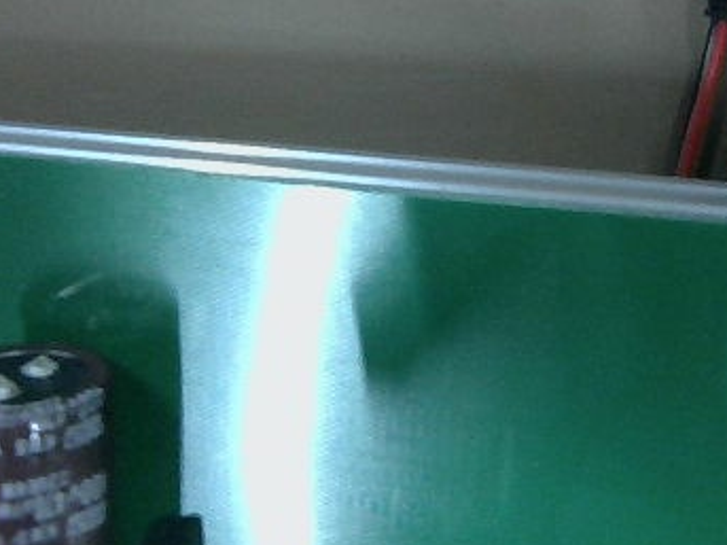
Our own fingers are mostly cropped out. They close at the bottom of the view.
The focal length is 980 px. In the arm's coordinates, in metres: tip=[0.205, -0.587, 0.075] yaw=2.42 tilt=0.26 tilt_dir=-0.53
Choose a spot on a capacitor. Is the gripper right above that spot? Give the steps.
Capacitor: pixel (18, 423)
Going straight down, the gripper lands at: (512, 491)
Offset right in the image ~ -0.078 m
Offset up in the image ~ 0.017 m
Image right, in the arm's axes = (cos(yaw), sin(yaw)) = (cos(2.42), sin(2.42)) = (-0.751, 0.661)
Image up, in the arm's axes = (-sin(yaw), cos(yaw)) = (-0.661, -0.751)
Move = offset right * image right + offset up * image up = -0.078 * (-0.751, 0.661) + 0.017 * (-0.661, -0.751) = (0.047, -0.064) m
Goal = tip + move = (0.205, -0.587) + (0.047, -0.064) = (0.252, -0.651) m
Length of the move = sqrt(0.047**2 + (-0.064)**2) = 0.079 m
Lined up (within 0.02 m)? 0.079 >= 0.02, so no
